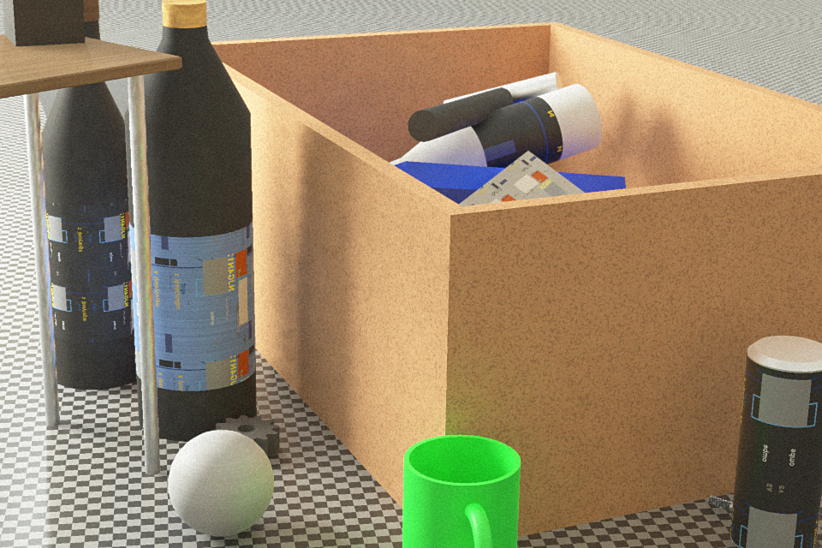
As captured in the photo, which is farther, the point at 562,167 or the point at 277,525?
the point at 562,167

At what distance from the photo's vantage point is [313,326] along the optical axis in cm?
112.3

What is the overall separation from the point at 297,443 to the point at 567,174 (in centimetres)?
34.8

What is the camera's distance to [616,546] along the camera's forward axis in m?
0.954

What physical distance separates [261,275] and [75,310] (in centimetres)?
15.5

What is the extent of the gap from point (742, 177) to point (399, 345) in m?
0.245

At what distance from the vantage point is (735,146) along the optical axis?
126.4 cm

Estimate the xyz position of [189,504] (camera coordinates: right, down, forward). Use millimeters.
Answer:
(-136, 142, 929)

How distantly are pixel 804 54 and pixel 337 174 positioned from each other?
1789 mm

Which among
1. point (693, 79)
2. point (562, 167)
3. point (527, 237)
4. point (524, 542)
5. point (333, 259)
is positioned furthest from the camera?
point (562, 167)

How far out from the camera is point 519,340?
3.015ft

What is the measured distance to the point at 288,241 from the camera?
3.785ft

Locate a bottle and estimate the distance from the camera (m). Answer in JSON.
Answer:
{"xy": [89, 234], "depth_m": 1.140}

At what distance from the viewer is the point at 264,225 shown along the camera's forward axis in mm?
1208

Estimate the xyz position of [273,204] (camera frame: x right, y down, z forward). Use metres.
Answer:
(-0.107, -0.055, 1.179)

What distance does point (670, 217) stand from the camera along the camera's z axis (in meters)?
0.937

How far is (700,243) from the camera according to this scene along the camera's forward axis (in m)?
0.953

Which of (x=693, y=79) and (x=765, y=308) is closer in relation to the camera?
(x=765, y=308)
